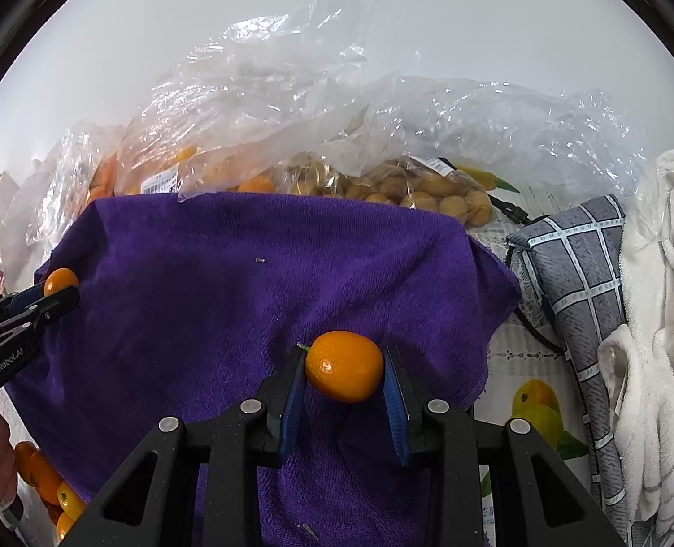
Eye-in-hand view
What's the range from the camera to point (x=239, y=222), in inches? 6.8 inches
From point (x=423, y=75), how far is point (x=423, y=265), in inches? 4.6 inches
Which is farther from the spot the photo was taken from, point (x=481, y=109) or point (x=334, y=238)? point (x=334, y=238)
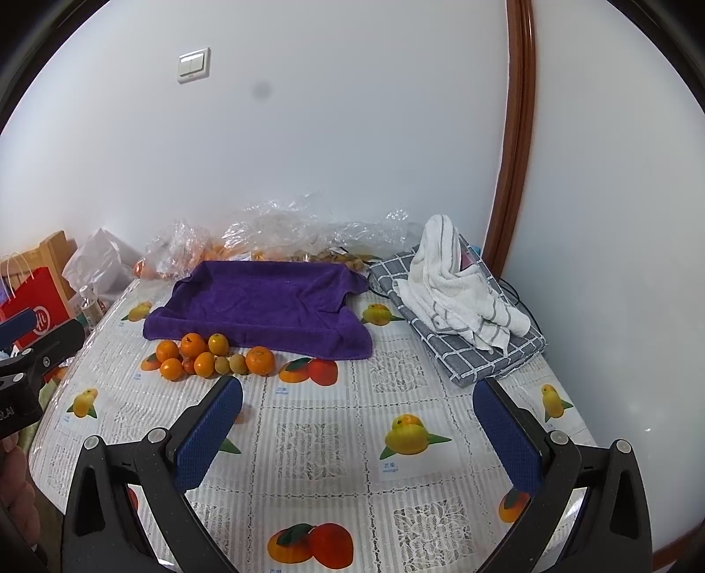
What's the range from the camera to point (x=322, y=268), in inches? 21.4 inches
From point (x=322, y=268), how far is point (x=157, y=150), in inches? 21.8 inches
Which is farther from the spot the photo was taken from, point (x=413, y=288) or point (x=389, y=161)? point (x=389, y=161)
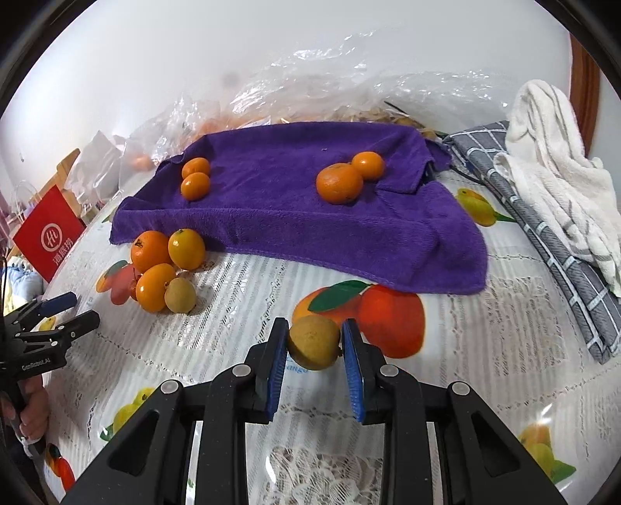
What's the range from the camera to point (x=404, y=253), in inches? 5.5 inches
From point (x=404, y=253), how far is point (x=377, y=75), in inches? 11.3 inches
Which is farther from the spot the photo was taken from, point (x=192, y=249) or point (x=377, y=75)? point (x=377, y=75)
